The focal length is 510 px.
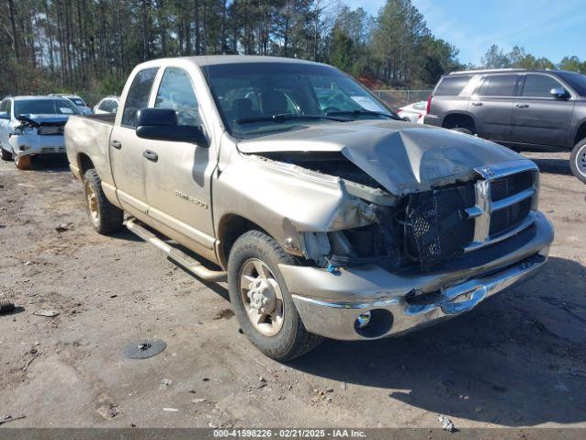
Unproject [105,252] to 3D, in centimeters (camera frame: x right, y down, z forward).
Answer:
(-220, 38, 596)

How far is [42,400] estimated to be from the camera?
312cm

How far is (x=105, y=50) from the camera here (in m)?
54.4

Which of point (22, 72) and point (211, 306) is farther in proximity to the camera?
point (22, 72)

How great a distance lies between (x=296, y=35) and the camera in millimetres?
53545

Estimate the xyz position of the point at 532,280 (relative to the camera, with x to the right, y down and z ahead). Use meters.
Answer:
(2.23, 0.57, 4.76)

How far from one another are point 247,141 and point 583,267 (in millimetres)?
3726

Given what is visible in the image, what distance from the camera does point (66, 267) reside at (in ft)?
18.0

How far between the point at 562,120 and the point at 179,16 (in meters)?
43.9

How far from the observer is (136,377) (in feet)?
10.9

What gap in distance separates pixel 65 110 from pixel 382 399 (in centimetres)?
1246

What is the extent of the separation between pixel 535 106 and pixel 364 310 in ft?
31.1

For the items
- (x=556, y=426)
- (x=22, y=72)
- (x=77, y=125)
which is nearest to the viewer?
(x=556, y=426)

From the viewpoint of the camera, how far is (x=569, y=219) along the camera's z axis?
7.03 m

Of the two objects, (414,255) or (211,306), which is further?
(211,306)

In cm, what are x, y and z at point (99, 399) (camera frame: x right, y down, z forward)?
(-118, 109, 311)

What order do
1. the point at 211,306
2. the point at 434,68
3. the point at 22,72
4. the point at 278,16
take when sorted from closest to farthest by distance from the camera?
the point at 211,306 < the point at 22,72 < the point at 278,16 < the point at 434,68

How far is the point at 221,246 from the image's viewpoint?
381cm

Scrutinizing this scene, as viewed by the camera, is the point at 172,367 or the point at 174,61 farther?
the point at 174,61

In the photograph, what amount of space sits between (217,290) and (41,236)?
10.8ft

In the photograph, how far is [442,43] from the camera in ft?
257

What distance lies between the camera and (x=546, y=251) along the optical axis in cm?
372

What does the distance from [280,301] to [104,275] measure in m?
2.67
